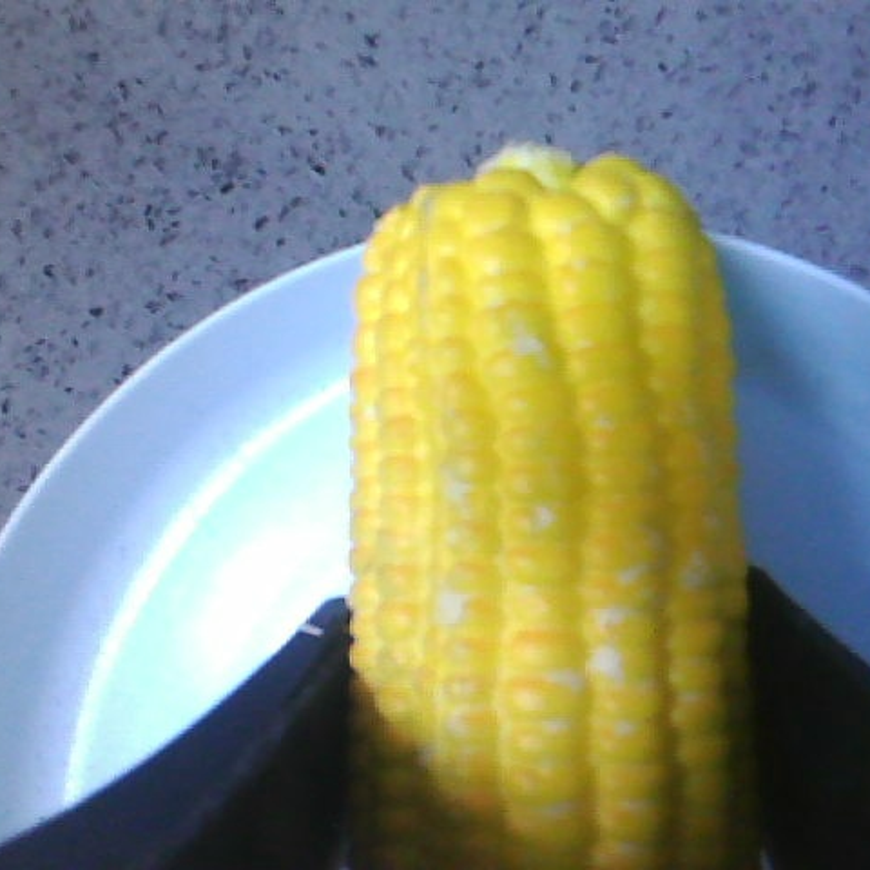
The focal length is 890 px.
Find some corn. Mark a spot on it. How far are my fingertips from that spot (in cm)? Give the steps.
Where the fingertips would meet: pixel (559, 658), depth: about 11.7 cm
Corn: pixel (548, 593), depth: about 9.1 cm
Forward = object depth - fingertip depth = 9.1 - 11.7 = -2.6 cm
Right of the fingertips: about -0.2 cm
Down from the fingertips: about -1.4 cm
Straight-line distance = sqrt(forward^2 + right^2 + down^2) = sqrt((-2.6)^2 + (-0.2)^2 + (-1.4)^2) = 3.0 cm
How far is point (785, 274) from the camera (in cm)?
13.4
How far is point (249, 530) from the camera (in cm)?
15.3
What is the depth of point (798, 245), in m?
0.157
